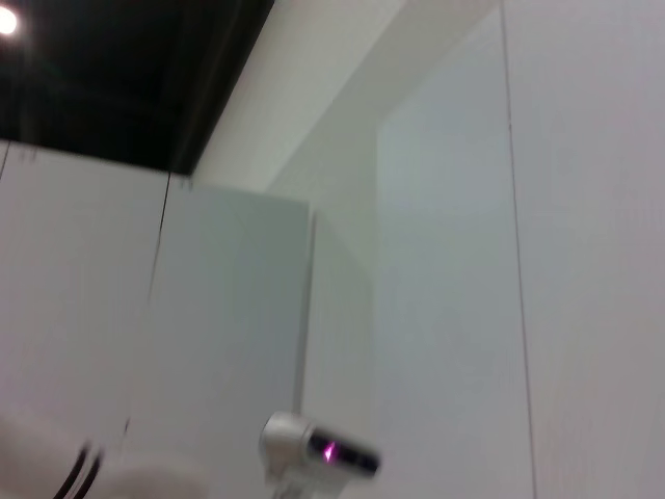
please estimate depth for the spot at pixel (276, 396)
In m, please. 1.117
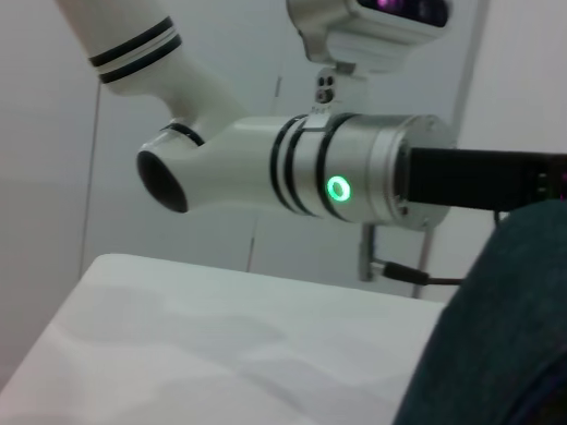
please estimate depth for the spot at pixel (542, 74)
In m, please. 0.826
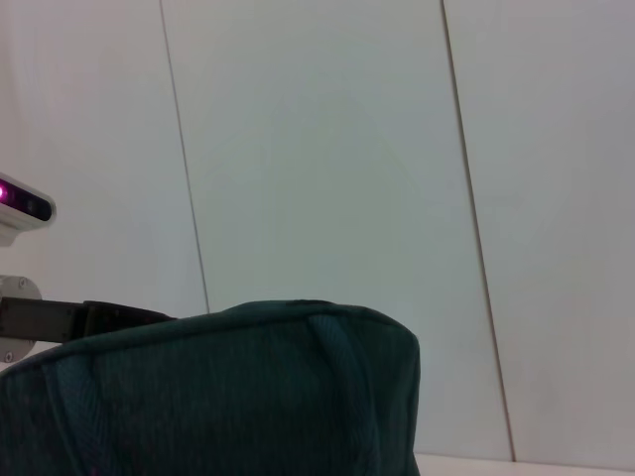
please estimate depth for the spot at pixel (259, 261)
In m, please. 0.651
